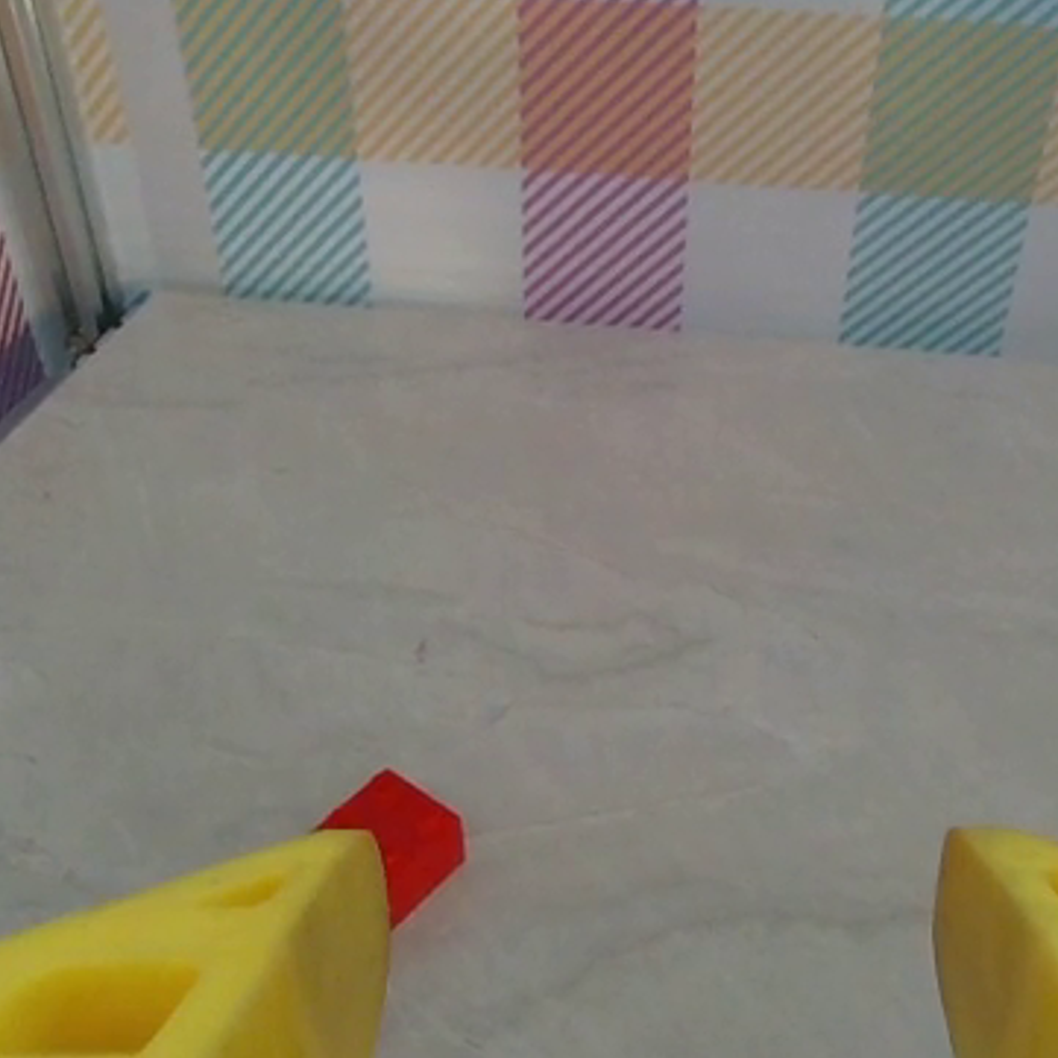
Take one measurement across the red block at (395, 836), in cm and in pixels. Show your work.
Physical span: about 3.5 cm
Edges: (356, 794), (438, 882)
Apparent span = sqrt((438 - 356)^2 + (882 - 794)^2) = 120 px
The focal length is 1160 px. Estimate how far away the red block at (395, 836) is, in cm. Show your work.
Depth = focal length * physical span / apparent span = 1160 * 3.5 / 120 = 33.8 cm
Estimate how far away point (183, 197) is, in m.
0.629
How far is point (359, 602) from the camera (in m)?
0.438
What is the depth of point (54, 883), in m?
0.333
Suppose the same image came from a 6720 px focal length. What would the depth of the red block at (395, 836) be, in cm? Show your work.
Depth = focal length * physical span / apparent span = 6720 * 3.5 / 120 = 196.0 cm
